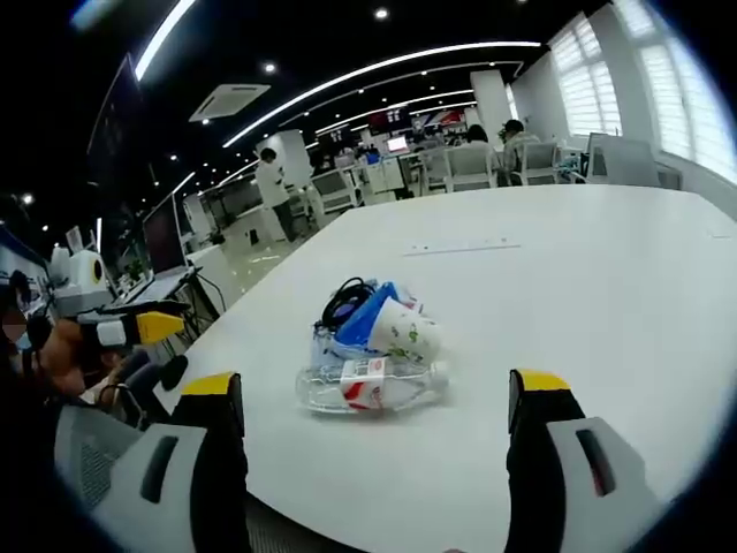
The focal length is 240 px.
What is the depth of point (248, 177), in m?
5.113
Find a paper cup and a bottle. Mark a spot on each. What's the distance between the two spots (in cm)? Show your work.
Paper cup: pixel (403, 333), depth ≈ 27.0 cm
Bottle: pixel (380, 383), depth ≈ 23.3 cm
Offset across the image ≈ 5.2 cm
Depth offset = 27.0 − 23.3 = 3.7 cm
Straight-line distance = √(offset across the image² + depth offset²) = √(5.2² + 3.7²) = 6.4 cm
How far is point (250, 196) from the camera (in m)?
5.178
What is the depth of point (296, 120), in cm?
512.1
